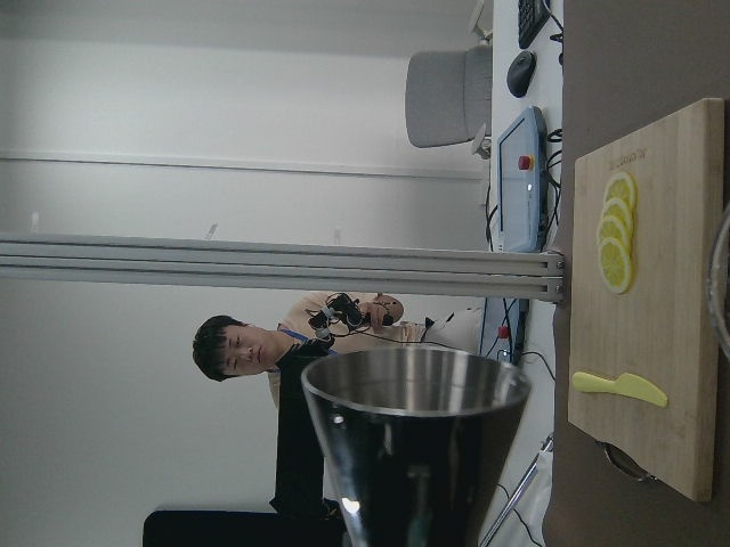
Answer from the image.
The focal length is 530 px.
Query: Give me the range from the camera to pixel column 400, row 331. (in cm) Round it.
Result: 189
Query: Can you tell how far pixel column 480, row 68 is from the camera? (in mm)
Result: 2214
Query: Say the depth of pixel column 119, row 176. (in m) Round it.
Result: 2.60
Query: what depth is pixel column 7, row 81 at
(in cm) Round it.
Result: 258
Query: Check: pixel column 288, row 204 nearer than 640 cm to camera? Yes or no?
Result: Yes
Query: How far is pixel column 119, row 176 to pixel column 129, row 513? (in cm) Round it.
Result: 163
